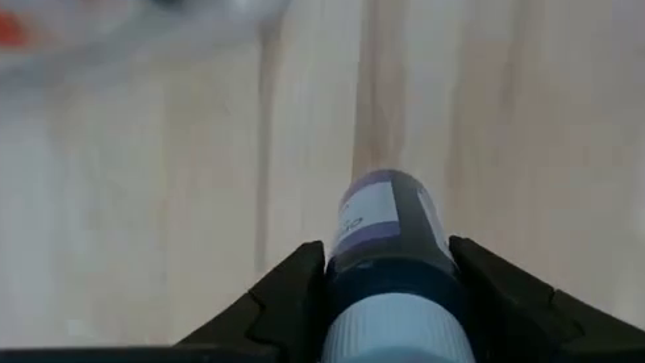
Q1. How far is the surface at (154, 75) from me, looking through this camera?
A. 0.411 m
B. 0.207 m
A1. B. 0.207 m

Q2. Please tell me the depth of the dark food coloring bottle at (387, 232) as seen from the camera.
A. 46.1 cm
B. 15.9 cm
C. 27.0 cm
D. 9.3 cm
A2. D. 9.3 cm

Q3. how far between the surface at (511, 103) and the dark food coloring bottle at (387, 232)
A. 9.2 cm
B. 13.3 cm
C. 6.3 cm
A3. B. 13.3 cm

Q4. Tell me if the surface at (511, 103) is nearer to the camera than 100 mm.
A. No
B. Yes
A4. A. No

